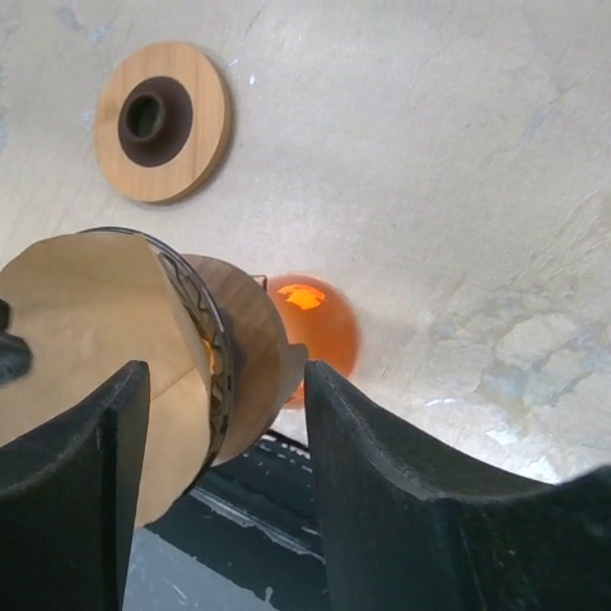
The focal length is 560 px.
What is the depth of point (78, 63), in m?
0.467
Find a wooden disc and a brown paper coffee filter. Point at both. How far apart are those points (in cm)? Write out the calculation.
Wooden disc: pixel (167, 60), depth: about 41.2 cm
Brown paper coffee filter: pixel (99, 317), depth: about 21.6 cm
Offset in the image plane: about 19.1 cm
Depth offset = 41.2 - 21.6 = 19.6 cm
Total distance = sqrt(offset in the image plane^2 + depth offset^2) = sqrt(19.1^2 + 19.6^2) = 27.4 cm
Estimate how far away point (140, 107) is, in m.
0.419
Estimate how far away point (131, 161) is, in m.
0.427
